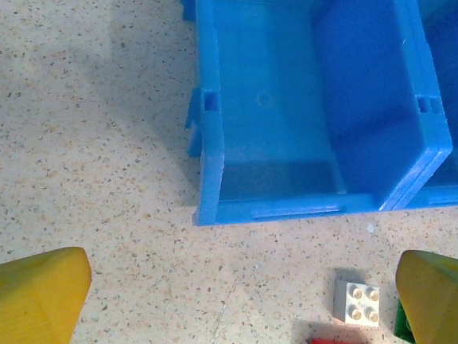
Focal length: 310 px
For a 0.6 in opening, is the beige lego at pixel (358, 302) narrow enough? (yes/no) No.
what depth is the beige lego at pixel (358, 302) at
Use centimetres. Approximately 25.6 cm.
